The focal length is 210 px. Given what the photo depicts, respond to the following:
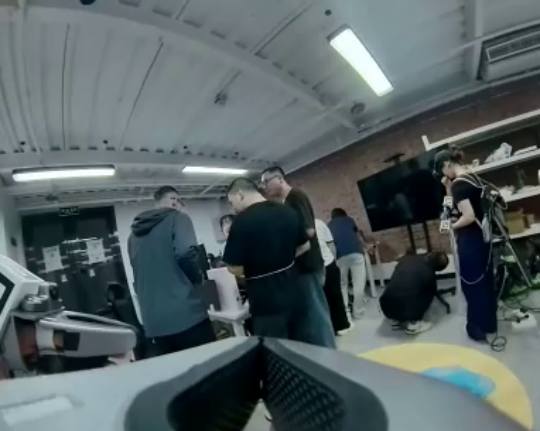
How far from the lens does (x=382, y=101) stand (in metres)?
3.036

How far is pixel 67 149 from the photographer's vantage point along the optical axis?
204.2 centimetres

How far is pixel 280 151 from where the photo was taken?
4.308 m

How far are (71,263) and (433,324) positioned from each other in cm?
549.4

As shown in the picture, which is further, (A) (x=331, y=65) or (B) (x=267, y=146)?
(B) (x=267, y=146)

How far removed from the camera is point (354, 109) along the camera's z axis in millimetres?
2439

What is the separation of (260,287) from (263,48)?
80.35 inches

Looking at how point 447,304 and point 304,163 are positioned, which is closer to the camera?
point 447,304

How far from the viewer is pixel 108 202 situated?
3.705m

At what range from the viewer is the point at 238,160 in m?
4.093

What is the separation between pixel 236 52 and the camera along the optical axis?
1.584 m

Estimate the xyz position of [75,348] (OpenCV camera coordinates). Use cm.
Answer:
(-19.2, 12.8, 14.1)

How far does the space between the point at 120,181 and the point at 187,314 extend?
320.1 cm

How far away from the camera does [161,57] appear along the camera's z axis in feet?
4.867

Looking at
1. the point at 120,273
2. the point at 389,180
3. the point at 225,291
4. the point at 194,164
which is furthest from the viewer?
the point at 120,273

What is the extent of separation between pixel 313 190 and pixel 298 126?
4.555ft

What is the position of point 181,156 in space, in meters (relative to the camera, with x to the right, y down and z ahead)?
(-1.399, -0.966, 3.228)

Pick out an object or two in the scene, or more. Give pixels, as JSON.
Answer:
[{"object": "blue trash", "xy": [460, 379]}, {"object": "table", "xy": [502, 406]}]
